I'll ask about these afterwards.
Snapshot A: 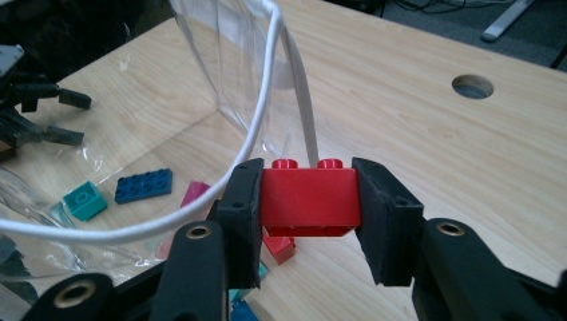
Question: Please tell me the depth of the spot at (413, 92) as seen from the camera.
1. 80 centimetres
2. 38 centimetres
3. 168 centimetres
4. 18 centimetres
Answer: 2

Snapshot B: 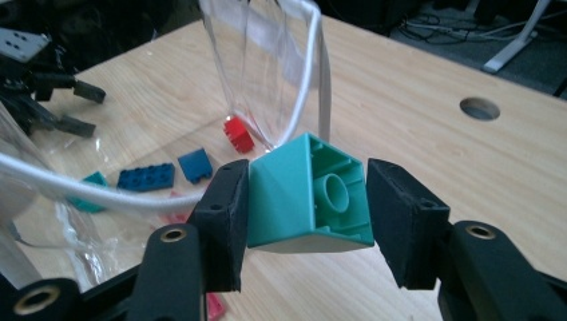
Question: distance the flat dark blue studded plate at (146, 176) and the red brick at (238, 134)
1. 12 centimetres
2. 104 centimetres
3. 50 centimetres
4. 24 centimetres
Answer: 1

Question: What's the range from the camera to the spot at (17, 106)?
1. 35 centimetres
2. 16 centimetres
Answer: 1

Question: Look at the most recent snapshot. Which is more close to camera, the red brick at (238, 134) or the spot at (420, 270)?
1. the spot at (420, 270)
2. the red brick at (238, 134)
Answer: 1

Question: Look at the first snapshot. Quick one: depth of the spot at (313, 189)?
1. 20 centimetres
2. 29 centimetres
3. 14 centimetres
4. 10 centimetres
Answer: 4

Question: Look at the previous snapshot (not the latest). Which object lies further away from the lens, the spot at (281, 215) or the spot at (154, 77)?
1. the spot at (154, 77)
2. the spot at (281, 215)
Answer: 1

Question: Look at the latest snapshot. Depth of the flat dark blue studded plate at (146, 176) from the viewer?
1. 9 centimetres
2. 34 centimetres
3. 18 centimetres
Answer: 2

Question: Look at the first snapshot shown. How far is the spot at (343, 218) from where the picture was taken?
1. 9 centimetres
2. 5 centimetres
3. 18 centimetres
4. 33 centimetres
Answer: 1

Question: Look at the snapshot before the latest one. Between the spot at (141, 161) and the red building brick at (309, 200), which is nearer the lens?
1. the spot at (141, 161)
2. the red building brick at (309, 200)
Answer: 2

